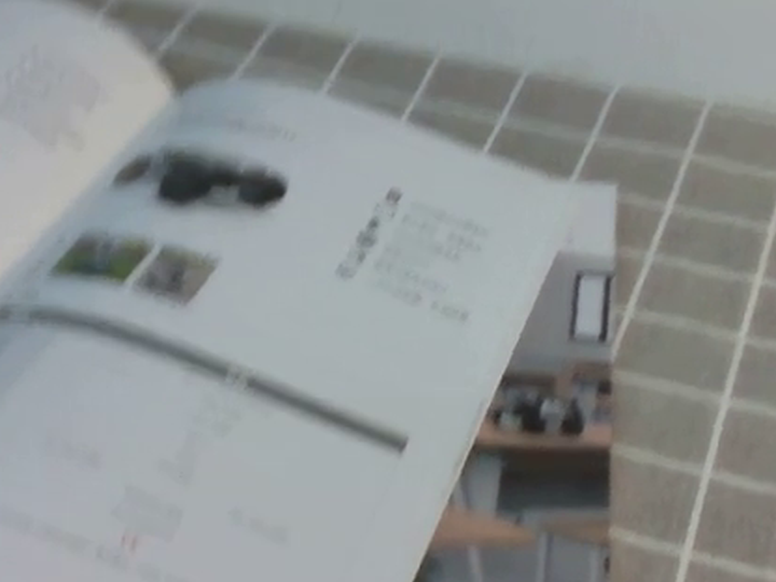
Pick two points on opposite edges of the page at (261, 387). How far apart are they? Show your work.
Real span ≈ 18.6 cm
Edge pixels: (19, 283), (458, 473)
Apparent span = √((458 − 19)² + (473 − 283)²) = 478 px
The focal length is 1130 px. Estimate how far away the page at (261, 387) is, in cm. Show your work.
Depth = focal length × real span / apparent span = 1130 × 18.6 / 478 = 44.0 cm
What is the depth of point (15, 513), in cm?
37.0
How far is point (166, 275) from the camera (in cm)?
44.7
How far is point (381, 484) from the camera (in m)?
0.401
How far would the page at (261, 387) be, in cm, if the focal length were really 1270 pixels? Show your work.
Depth = focal length × real span / apparent span = 1270 × 18.6 / 478 = 49.4 cm
